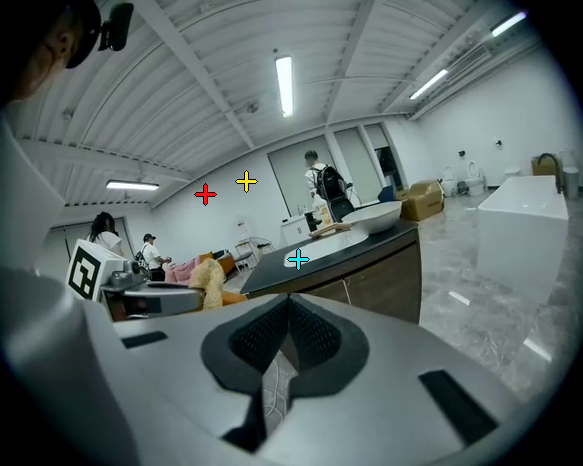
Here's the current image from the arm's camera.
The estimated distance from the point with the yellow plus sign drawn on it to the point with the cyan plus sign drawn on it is 3.19 meters.
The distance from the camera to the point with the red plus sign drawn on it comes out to 3.33 meters.
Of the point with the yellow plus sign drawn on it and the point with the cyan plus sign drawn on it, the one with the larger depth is the point with the yellow plus sign drawn on it.
